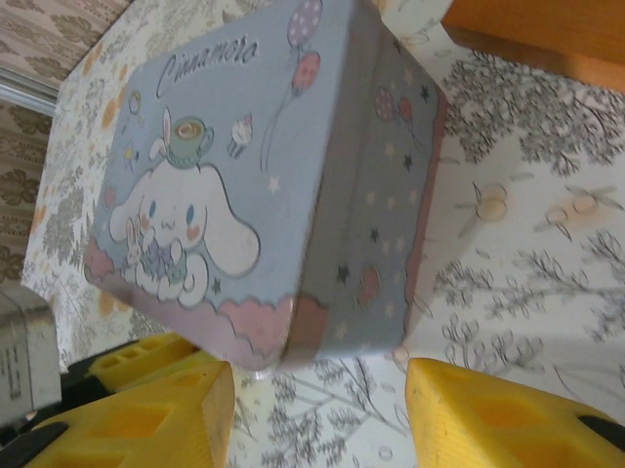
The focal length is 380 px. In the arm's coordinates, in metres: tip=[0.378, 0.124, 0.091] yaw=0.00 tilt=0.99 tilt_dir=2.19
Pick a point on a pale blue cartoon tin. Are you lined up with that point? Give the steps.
Pale blue cartoon tin: at (261, 212)
Where the gripper would land, going straight down: (448, 367)
Gap right in the image ≈ -0.024 m
Gap up in the image ≈ 0.050 m
Image right, in the arm's axes = (cos(yaw), sin(yaw)) = (cos(0.00), sin(0.00)) = (1.000, 0.000)
Image up, in the arm's axes = (-sin(yaw), cos(yaw)) = (0.000, 1.000)
Move = gap right × image right + gap up × image up = -0.024 × (1.000, 0.000) + 0.050 × (0.000, 1.000) = (-0.024, 0.050) m
Target = tip + move = (0.378, 0.124) + (-0.024, 0.050) = (0.354, 0.174) m
Distance to move = √((-0.024)² + 0.050²) = 0.055 m
Lined up (within 0.02 m)? 0.055 ≥ 0.02, so no
